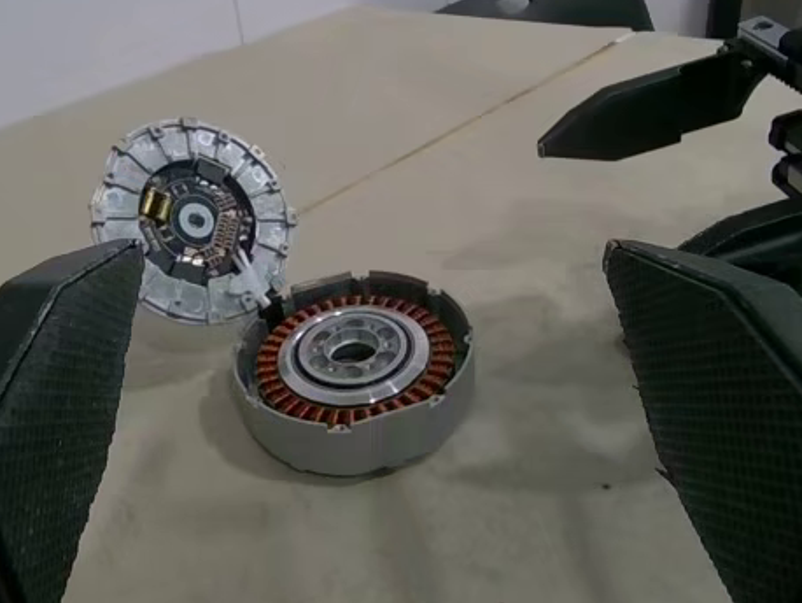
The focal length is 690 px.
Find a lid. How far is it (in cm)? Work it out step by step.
Location: (186, 190)
Endpoints: (99, 186), (285, 257)
Size in pixels = sqrt((285 - 99)^2 + (257 - 186)^2) = 199 px
True size: about 6.9 cm
Depth = focal length * true size / size in pixels = 690 * 6.9 / 199 = 23.9 cm
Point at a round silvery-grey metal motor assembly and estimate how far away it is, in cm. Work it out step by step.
Location: (354, 367)
Endpoints: (238, 400), (472, 348)
Size in pixels = sqrt((472 - 238)^2 + (400 - 348)^2) = 240 px
True size: about 7.8 cm
Depth = focal length * true size / size in pixels = 690 * 7.8 / 240 = 22.4 cm
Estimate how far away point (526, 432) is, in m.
0.22
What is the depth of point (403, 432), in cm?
20.8
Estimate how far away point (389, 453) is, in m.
0.21
